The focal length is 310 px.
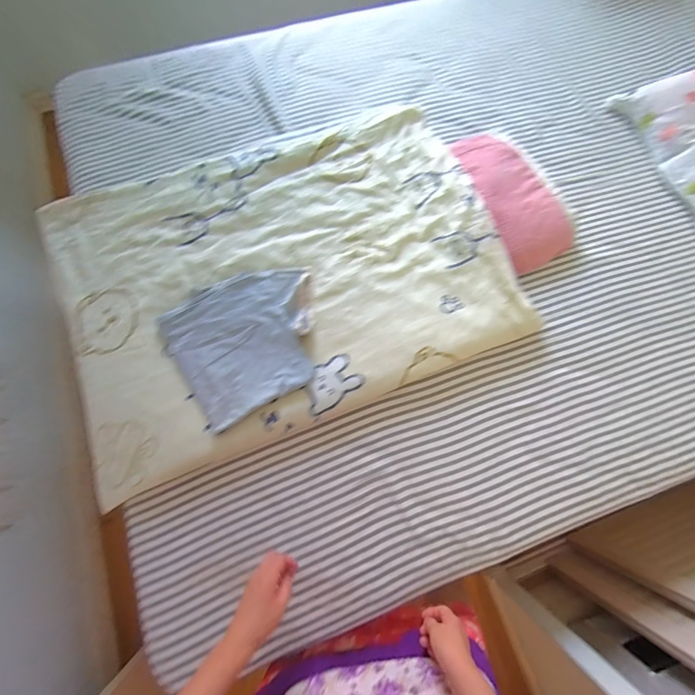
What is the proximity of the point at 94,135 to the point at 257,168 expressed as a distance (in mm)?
437

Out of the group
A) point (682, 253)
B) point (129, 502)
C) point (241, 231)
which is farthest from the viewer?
point (682, 253)

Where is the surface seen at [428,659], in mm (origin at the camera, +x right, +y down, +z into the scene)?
(139, 536, 535)

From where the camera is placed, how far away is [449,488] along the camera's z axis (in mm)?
629

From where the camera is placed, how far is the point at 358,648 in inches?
23.03

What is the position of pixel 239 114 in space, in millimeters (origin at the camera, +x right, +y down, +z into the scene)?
(-296, -638, 855)

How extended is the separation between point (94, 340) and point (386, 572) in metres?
0.742

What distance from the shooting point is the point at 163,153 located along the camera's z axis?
31.26 inches

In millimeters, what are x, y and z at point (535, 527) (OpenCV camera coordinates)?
(380, 362, 628)

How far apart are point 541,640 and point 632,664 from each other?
0.196 meters

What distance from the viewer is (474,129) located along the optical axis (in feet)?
2.817

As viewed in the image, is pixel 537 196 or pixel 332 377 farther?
pixel 537 196

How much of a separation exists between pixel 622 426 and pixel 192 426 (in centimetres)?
89.4

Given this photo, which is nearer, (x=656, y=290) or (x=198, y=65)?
(x=656, y=290)

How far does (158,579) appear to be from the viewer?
1.885ft

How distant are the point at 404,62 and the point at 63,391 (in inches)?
54.31

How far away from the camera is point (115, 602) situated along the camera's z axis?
49.03 inches

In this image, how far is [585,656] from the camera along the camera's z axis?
0.639 metres

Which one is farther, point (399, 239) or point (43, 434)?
point (43, 434)

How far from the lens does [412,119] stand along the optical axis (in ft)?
2.621

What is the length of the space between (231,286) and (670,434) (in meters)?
0.988

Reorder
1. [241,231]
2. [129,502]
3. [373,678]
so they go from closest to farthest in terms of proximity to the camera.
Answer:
1. [373,678]
2. [129,502]
3. [241,231]

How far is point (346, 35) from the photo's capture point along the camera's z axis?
0.976 m
